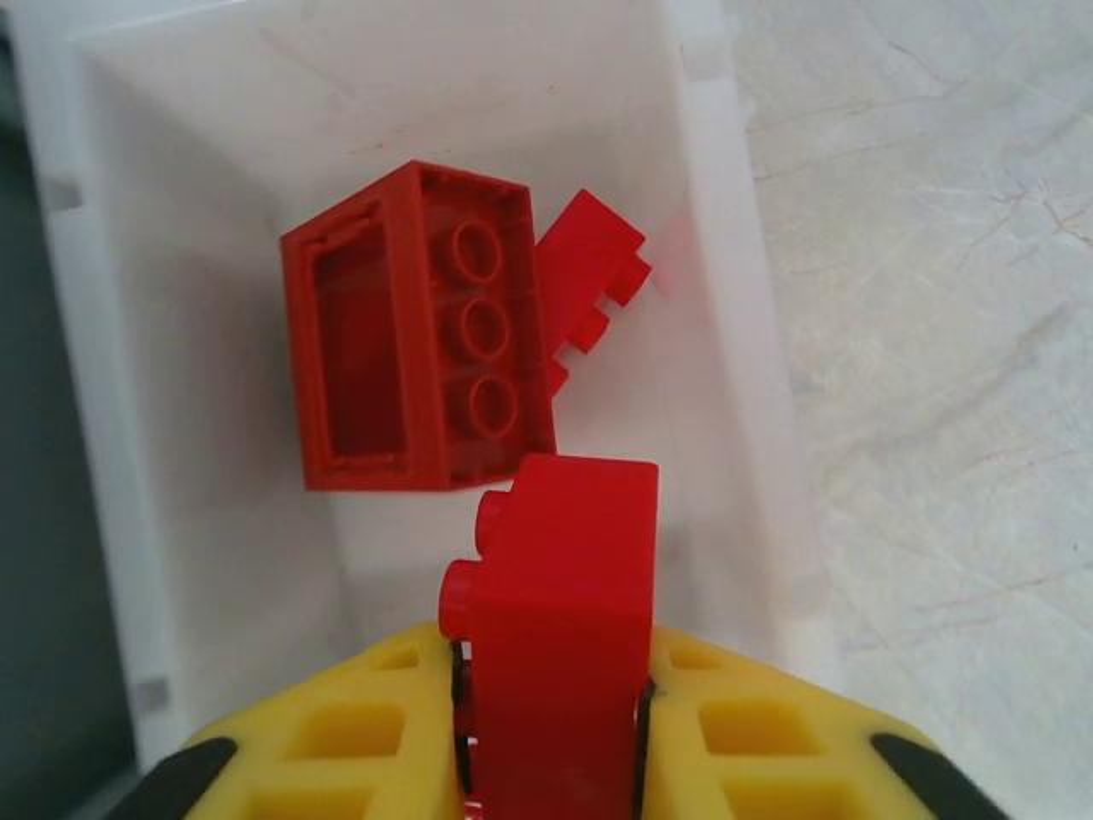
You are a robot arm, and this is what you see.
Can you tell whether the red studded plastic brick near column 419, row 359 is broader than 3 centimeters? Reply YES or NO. YES
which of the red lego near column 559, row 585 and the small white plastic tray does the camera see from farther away The small white plastic tray
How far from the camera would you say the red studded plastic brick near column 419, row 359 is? ~12.8 centimeters
